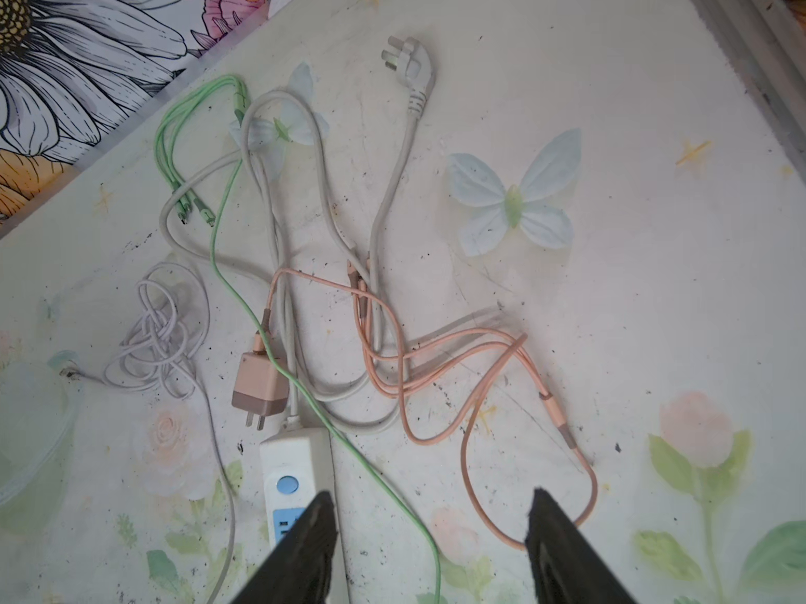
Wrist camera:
1. From the camera's view, if the gripper moved a little leftward, would the space between it and the strip at (294, 459) get smaller or larger?
smaller
2. To extend this photo's scene beyond the gripper, continuing away from the strip at (294, 459), should I add canvas on the right or left edge?
right
